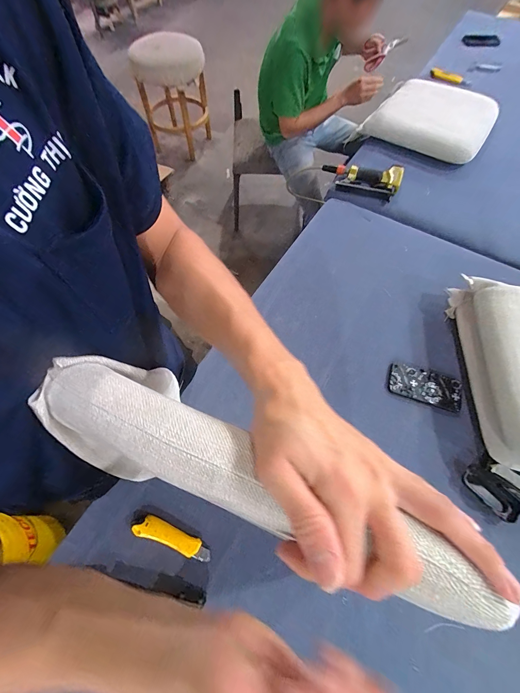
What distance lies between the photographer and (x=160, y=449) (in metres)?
0.215

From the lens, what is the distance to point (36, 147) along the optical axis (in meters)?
0.183

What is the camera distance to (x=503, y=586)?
168 mm

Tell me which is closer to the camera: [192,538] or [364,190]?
[192,538]

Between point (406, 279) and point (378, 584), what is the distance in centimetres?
80.8

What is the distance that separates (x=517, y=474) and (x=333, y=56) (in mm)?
1556

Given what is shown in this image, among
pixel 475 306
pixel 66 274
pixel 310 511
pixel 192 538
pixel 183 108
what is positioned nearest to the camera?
pixel 310 511

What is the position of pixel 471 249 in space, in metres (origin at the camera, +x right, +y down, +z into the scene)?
(0.643, -0.296, 0.906)

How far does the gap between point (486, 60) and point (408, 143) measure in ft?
2.169

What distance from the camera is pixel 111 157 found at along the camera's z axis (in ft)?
0.762

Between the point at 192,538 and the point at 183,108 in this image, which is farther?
the point at 183,108

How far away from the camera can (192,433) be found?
0.220 meters

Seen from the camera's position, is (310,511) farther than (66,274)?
No

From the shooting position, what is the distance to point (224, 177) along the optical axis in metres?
2.277

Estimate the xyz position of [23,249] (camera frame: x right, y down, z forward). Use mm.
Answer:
(-145, -60, 183)

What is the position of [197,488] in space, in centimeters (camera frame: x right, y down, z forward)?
(-4.5, 10.4, 21.7)

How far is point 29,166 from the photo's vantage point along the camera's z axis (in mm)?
180

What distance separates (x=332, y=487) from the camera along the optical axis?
17.3cm

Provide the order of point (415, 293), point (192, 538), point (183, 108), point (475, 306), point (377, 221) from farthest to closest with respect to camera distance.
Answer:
point (183, 108), point (377, 221), point (415, 293), point (475, 306), point (192, 538)

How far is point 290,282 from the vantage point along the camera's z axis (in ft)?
2.833

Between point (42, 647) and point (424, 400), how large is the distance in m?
0.710

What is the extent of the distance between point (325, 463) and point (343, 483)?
0.048 ft

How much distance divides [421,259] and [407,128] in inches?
18.85
